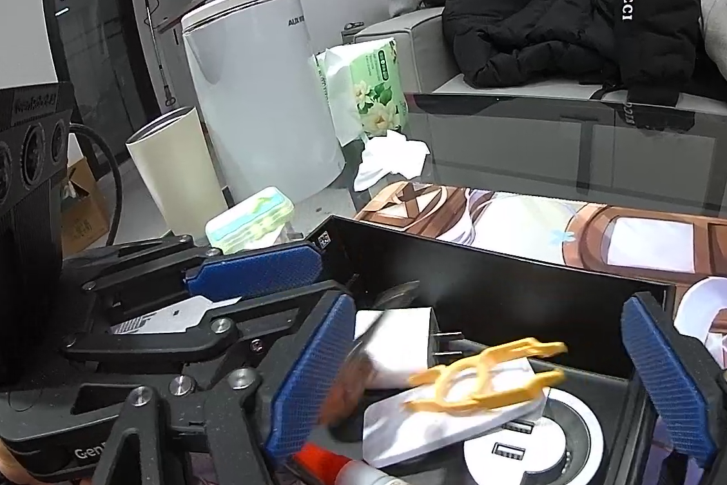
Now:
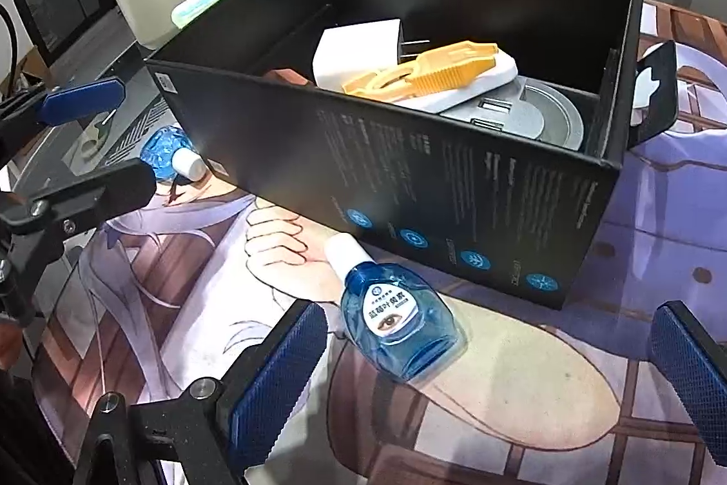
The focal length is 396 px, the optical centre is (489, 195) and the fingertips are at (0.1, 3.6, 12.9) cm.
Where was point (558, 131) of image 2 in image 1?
[579, 443]
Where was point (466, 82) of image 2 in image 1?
[492, 414]
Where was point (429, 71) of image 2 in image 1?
[461, 403]
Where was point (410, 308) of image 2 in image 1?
out of view
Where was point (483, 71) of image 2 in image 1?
[509, 404]
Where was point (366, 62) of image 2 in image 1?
[399, 364]
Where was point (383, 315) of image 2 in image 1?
out of view
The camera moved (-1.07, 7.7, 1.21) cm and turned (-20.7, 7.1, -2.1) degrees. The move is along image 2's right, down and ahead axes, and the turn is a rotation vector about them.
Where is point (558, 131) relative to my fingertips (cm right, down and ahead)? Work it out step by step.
Same point in image 1: (579, 443)
Lens distortion: too large to triangulate
Depth ≈ 15.4 cm
Right of the camera = (x − centre x) × depth / focal length = (558 − 489) × 15.4 / 396 = 2.7 cm
Down from the camera = (y − centre y) × depth / focal length = (131 − 195) × 15.4 / 396 = -2.5 cm
Offset = (right, down, depth) − fingertips = (2.7, -2.5, 15.4) − (0.1, 3.6, 12.9) = (2.6, -6.1, 2.5) cm
Is that point where the fingertips would close? no
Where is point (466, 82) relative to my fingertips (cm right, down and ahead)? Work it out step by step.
Same point in image 1: (492, 414)
Lens distortion: too large to triangulate
Depth ≈ 15.4 cm
Right of the camera = (x − centre x) × depth / focal length = (466 − 489) × 15.4 / 396 = -0.9 cm
Down from the camera = (y − centre y) × depth / focal length = (82 − 195) × 15.4 / 396 = -4.4 cm
Offset = (right, down, depth) − fingertips = (-0.9, -4.4, 15.4) − (0.1, 3.6, 12.9) = (-1.0, -8.0, 2.5) cm
Is that point where the fingertips would close? no
